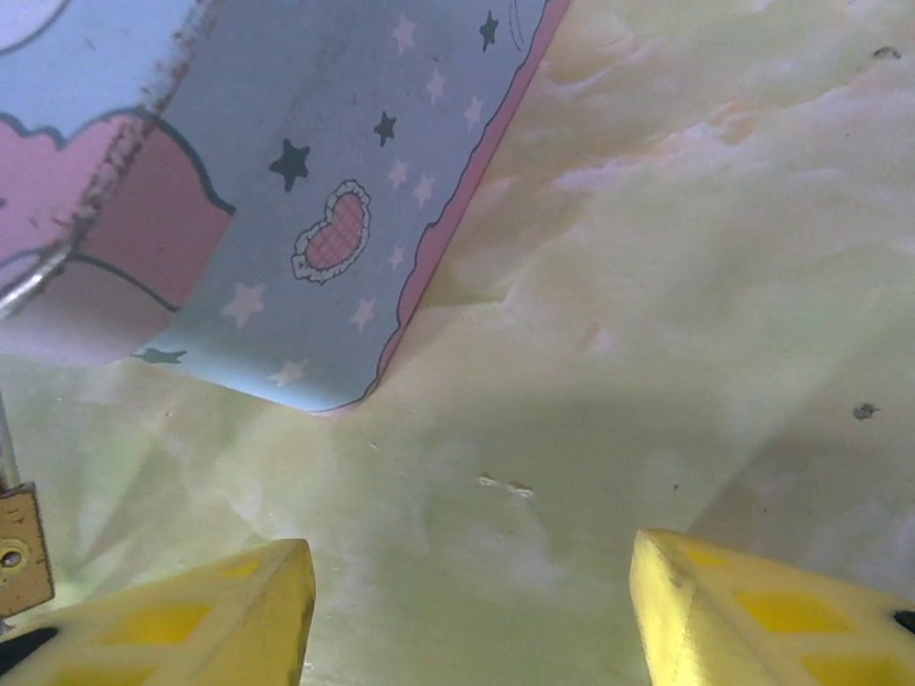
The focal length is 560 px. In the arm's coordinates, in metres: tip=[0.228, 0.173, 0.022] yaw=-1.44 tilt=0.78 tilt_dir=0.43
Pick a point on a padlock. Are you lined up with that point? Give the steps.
Padlock: pixel (26, 585)
Going straight down, the gripper lands at: (490, 556)
Error right in the image ≈ -0.100 m
Error up in the image ≈ -0.005 m
Image right, in the arm's axes = (cos(yaw), sin(yaw)) = (cos(-1.44), sin(-1.44)) = (0.130, -0.991)
Image up, in the arm's axes = (-sin(yaw), cos(yaw)) = (0.991, 0.130)
Move = error right · image right + error up · image up = -0.100 · (0.130, -0.991) + (-0.005) · (0.991, 0.130) = (-0.018, 0.098) m
Goal = tip + move = (0.228, 0.173) + (-0.018, 0.098) = (0.210, 0.271) m
Length of the move = √((-0.018)² + 0.098²) = 0.100 m
Lined up (within 0.02 m)? 0.100 ≥ 0.02, so no
